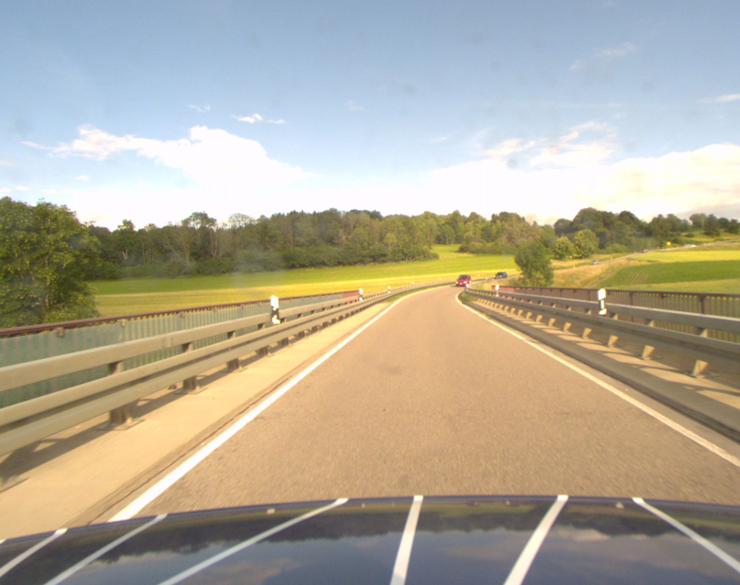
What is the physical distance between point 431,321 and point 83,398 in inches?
530

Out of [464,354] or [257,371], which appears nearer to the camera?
[257,371]

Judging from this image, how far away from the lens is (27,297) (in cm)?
2732

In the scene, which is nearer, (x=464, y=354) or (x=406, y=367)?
(x=406, y=367)

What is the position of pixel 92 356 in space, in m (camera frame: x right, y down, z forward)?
(-3.30, 0.77, 5.68)

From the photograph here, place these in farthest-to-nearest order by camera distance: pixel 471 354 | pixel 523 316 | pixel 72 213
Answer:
pixel 72 213 → pixel 523 316 → pixel 471 354

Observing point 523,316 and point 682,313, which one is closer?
point 682,313

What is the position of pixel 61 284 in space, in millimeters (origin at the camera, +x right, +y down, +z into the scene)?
(-19552, -521, 30370)

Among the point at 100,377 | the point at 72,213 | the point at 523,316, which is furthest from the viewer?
the point at 72,213

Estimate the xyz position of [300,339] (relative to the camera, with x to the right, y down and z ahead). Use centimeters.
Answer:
(-166, 120, 1123)

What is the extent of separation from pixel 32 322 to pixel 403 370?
26.0 metres

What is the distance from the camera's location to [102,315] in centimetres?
2785

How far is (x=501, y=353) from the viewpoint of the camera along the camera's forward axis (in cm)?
908

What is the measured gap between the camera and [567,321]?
398 inches

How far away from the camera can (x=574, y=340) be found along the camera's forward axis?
9767 millimetres

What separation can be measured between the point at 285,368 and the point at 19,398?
473 centimetres

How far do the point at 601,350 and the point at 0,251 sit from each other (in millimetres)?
29075

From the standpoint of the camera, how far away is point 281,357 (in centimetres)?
933

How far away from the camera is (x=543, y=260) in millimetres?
55371

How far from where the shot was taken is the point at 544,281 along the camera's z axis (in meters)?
54.7

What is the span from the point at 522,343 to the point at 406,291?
116ft

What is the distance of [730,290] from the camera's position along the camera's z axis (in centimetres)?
6448

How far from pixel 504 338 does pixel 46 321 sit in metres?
25.5
